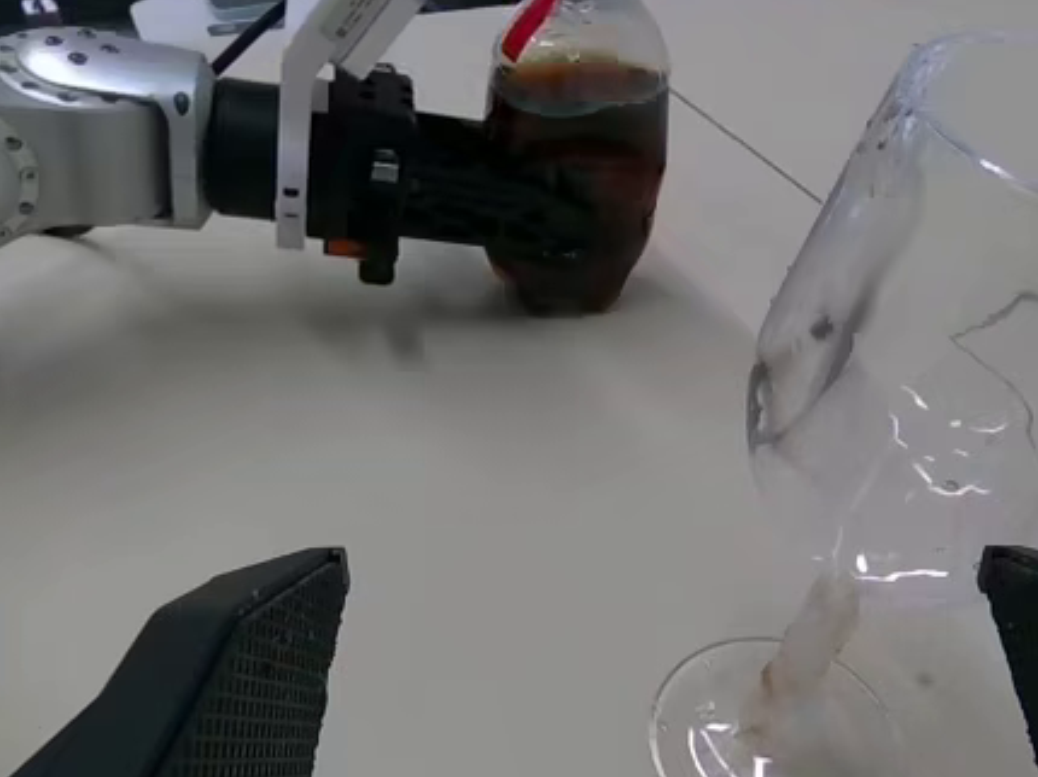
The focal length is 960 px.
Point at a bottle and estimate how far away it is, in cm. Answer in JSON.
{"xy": [582, 66], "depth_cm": 32.1}
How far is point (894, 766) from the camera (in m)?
0.24
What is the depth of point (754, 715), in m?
0.25
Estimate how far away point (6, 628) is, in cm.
26.5
